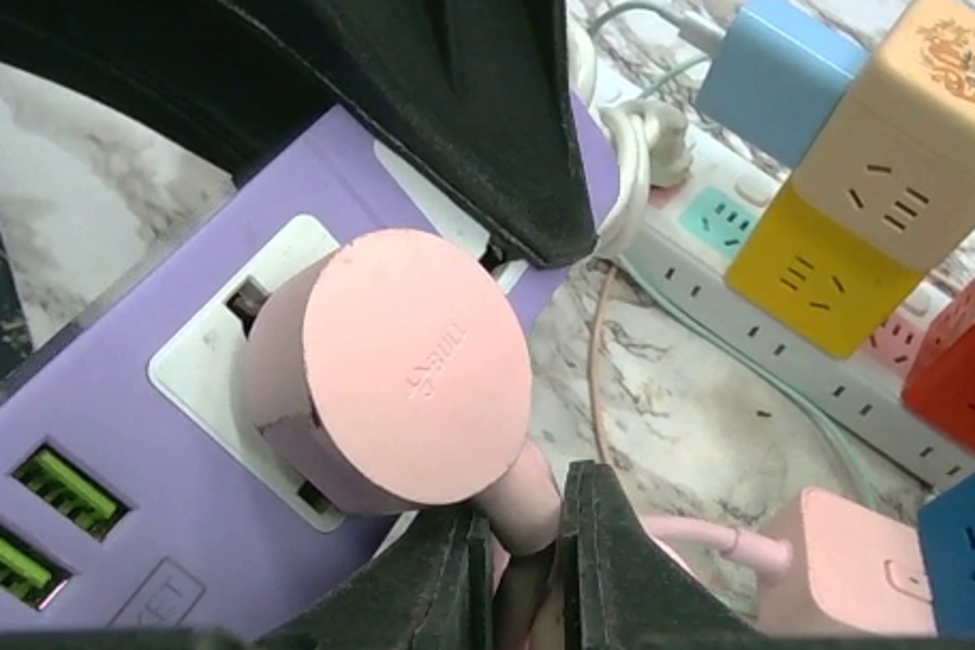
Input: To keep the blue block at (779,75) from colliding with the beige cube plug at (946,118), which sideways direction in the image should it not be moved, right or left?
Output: right
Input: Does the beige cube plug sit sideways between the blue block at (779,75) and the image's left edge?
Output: no
